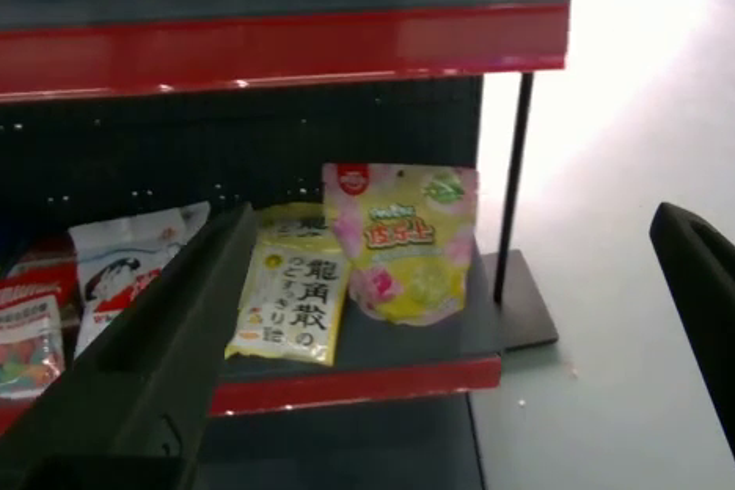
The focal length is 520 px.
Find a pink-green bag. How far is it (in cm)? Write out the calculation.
Position in the image: (401, 239)
Endpoints: (339, 241), (471, 248)
Apparent size = sqrt((471 - 339)^2 + (248 - 241)^2) = 132 px
Physical size: about 15.1 cm
Distance = focal length * physical size / apparent size = 520 * 15.1 / 132 = 59.5 cm
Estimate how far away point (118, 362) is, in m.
0.080
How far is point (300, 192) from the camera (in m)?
0.793
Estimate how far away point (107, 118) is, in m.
0.678
